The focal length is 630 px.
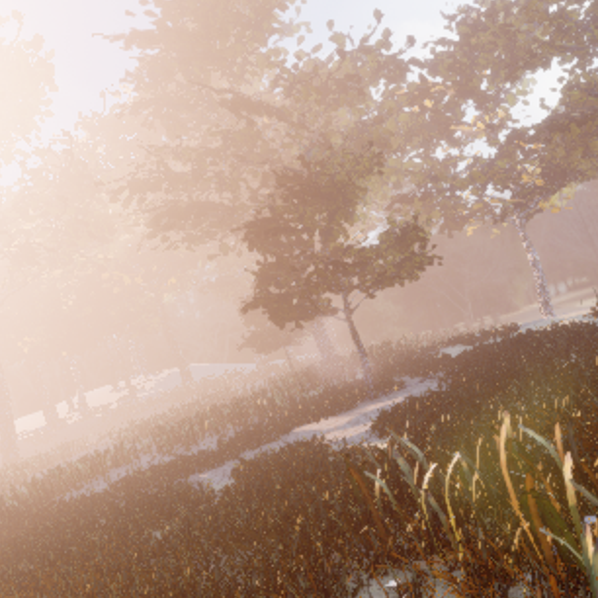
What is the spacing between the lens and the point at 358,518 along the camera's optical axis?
28.9 feet

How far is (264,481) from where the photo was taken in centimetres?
1289

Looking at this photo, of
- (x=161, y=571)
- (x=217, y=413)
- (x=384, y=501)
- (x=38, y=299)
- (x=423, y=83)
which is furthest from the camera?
(x=38, y=299)

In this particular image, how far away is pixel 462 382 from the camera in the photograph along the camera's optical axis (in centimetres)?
1749

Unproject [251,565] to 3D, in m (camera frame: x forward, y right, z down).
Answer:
(8.84, -0.73, 3.70)

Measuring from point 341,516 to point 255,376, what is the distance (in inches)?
2063

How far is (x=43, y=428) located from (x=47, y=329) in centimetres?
1262

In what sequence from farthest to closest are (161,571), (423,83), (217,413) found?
(423,83), (217,413), (161,571)

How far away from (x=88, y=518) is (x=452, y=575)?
1155 centimetres

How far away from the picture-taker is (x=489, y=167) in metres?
38.8

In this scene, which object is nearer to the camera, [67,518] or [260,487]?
[260,487]

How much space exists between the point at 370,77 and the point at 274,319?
19.2 m

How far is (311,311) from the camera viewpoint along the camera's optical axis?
2463 centimetres

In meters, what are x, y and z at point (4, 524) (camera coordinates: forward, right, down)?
(19.20, -9.51, 7.24)

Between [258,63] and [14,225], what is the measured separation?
25.5 meters

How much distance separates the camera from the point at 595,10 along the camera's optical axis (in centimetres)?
3175

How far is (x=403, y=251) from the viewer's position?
71.1ft

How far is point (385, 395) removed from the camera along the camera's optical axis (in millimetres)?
22357

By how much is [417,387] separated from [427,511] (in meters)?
14.9

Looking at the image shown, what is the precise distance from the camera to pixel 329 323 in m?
63.8

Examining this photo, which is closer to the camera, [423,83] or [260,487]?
[260,487]

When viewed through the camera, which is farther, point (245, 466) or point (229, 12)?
point (229, 12)

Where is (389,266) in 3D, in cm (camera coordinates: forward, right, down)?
(2215, 295, -116)
